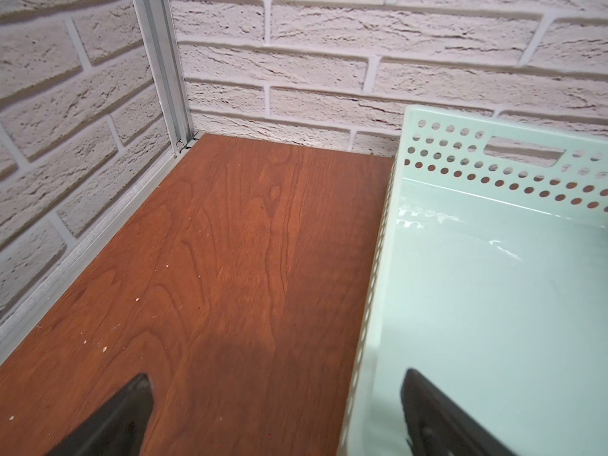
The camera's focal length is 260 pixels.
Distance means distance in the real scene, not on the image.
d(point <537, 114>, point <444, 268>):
270 millimetres
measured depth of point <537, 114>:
369 millimetres
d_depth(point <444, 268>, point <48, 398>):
101 millimetres
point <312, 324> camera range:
207 millimetres
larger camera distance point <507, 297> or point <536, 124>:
Point <536, 124>
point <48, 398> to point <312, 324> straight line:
189 millimetres
